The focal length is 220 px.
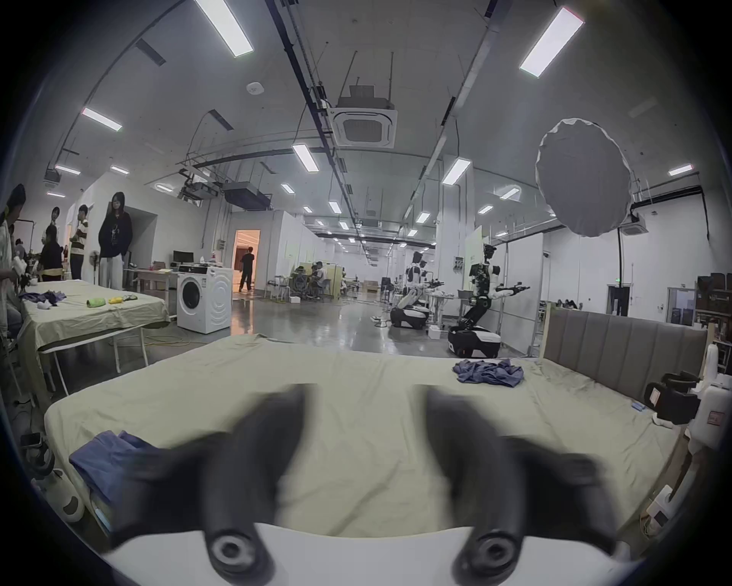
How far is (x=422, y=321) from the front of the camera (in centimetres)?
421.2

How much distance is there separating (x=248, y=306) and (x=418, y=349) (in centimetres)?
407.0

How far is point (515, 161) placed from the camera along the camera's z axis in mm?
4881

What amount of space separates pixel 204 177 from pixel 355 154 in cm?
498.8

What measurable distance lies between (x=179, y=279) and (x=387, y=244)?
22.996 feet

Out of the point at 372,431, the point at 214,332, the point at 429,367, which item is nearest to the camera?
the point at 372,431

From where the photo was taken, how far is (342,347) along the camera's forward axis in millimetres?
2715

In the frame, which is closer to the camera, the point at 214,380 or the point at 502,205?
the point at 214,380

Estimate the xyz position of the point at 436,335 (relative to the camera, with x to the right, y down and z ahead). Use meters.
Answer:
(1.217, 0.706, 3.550)

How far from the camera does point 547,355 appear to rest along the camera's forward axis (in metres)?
1.063

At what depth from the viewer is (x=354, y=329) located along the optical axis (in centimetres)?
379.0

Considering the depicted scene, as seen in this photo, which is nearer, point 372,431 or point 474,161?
point 372,431

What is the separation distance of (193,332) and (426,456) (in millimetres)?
2908

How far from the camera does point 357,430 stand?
466 mm

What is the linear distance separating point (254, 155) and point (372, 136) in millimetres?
3129

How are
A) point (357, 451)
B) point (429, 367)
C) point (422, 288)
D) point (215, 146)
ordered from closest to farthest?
point (357, 451) → point (429, 367) → point (422, 288) → point (215, 146)

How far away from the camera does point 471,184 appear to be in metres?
6.006

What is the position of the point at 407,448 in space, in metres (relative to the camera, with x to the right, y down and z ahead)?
(0.094, 0.350, 0.407)

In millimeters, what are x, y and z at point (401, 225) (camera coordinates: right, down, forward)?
(1381, -2667, 8105)

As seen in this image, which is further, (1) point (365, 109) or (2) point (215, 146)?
(2) point (215, 146)

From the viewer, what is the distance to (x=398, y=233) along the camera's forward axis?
325.48 inches

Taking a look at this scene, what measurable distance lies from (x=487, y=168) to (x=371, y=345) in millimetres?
7170

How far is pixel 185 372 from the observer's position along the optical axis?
0.547 meters
